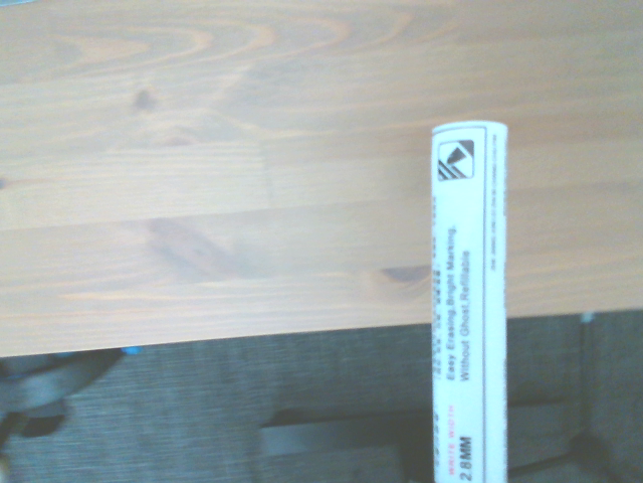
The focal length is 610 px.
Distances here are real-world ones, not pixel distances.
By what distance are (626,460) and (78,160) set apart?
1.277m

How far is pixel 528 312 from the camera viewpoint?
40.2cm

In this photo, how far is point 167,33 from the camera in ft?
1.234

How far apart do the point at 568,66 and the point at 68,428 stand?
125.8cm

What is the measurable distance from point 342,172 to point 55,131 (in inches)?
7.26

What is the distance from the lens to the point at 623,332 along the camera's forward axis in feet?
3.933

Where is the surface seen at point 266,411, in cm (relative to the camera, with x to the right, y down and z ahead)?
(-11.7, 36.4, 127.0)

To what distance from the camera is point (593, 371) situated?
48.04 inches

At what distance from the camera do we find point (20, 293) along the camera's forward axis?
418 mm

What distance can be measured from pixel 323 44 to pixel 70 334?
25.8 centimetres

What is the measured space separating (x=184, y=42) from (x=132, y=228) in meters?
0.124

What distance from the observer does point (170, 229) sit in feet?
1.320

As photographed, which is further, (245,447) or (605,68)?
(245,447)

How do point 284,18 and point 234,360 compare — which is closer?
point 284,18

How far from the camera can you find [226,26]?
1.226ft

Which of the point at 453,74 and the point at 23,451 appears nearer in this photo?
the point at 453,74

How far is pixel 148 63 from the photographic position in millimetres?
380

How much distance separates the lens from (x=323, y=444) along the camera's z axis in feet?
4.122

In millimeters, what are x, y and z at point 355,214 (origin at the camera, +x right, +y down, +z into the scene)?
(21, -14, 394)

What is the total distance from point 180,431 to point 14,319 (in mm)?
936

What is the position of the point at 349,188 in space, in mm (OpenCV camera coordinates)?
(17, -30, 391)
